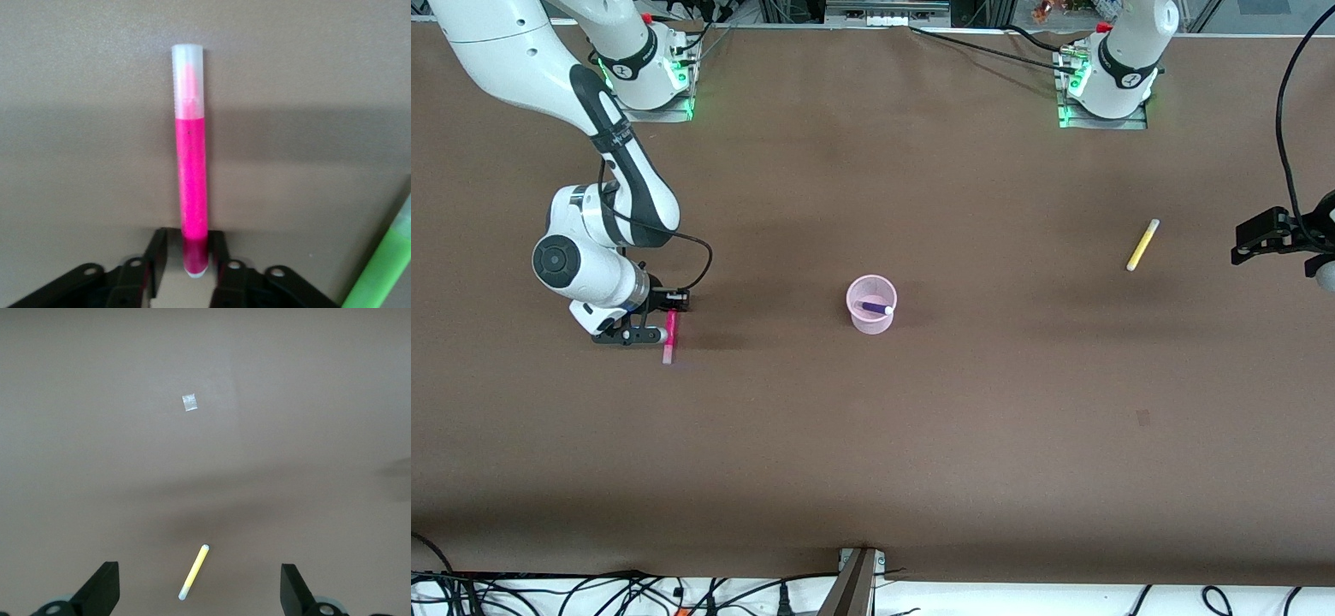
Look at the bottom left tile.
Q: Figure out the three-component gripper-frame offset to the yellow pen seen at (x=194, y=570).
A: 4.1 centimetres to the left / 19.8 centimetres down / 40.1 centimetres forward
